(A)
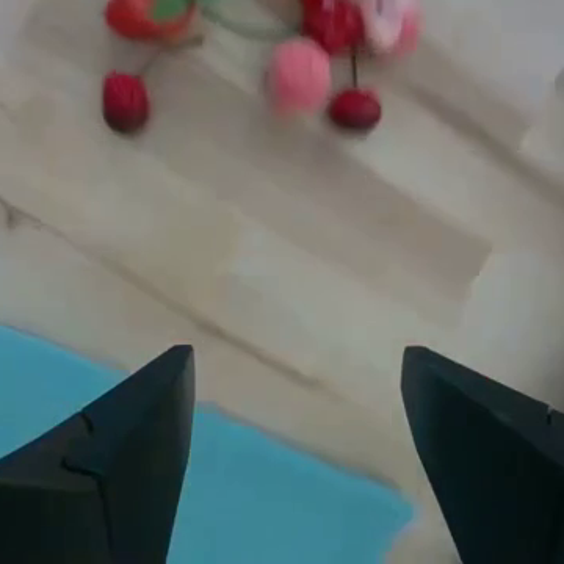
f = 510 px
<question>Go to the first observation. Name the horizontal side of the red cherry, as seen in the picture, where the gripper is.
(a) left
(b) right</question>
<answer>b</answer>
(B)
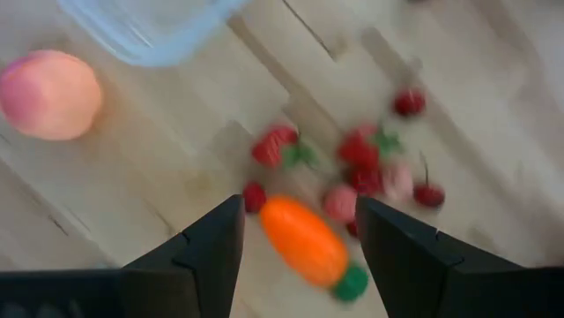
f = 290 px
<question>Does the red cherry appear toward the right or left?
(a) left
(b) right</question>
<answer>b</answer>
